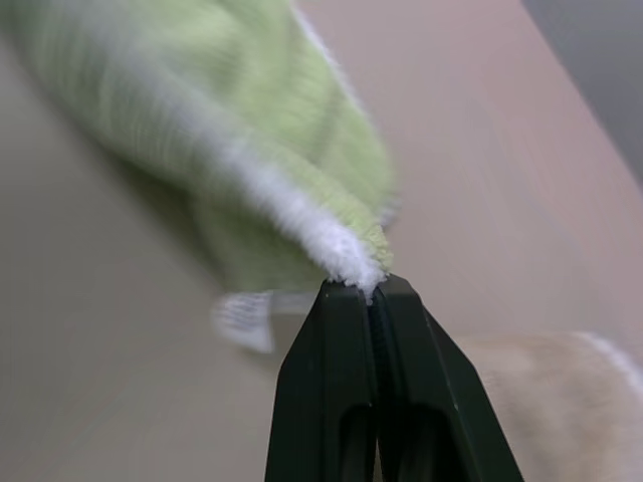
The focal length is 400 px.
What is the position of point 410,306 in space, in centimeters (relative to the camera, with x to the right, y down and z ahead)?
(1.8, 1.2, 7.4)

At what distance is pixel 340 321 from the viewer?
0.070 meters

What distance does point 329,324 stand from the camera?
0.069 meters

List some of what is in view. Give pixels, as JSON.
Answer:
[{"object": "small white tag", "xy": [244, 317]}]

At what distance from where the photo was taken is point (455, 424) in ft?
0.184

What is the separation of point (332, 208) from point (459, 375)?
0.145 feet

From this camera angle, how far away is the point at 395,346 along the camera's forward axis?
0.218 feet

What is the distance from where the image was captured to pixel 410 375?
0.202ft

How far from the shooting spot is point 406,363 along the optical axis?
6.3 centimetres

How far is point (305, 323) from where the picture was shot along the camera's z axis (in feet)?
0.249

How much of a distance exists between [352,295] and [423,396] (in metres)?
0.024

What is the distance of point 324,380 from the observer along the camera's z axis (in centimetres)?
6.1

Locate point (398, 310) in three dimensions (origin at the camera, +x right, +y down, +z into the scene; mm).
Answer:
(15, 13, 73)

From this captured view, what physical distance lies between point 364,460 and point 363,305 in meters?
0.027

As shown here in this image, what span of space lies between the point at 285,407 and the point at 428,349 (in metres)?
0.025
